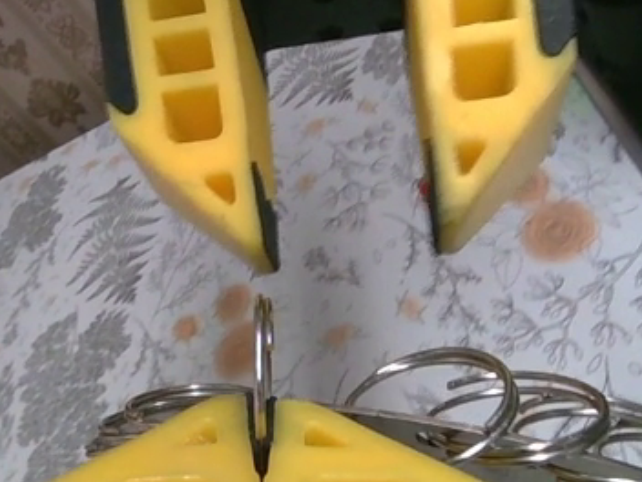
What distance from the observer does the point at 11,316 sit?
1.955 ft

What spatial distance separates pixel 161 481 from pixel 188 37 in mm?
85

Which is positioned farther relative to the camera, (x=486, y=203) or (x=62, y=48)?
(x=62, y=48)

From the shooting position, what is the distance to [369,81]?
1.847 ft

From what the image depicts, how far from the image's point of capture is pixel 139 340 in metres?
0.506

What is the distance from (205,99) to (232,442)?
71mm

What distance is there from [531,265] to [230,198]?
30.2 cm

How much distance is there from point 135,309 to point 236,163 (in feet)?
1.404

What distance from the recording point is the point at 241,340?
18.26 inches

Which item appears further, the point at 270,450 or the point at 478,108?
the point at 478,108

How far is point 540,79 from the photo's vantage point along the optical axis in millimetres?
122

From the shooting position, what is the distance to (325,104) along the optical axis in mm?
572

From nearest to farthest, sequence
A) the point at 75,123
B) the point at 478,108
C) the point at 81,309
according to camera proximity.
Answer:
1. the point at 478,108
2. the point at 81,309
3. the point at 75,123

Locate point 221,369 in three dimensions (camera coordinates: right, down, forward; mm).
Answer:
(-64, 81, 456)

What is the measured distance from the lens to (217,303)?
19.42 inches

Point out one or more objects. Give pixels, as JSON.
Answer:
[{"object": "keyring", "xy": [535, 424]}]

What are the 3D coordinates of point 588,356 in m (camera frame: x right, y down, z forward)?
(0.126, 0.054, 0.359)

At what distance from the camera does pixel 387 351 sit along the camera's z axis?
41.0 centimetres
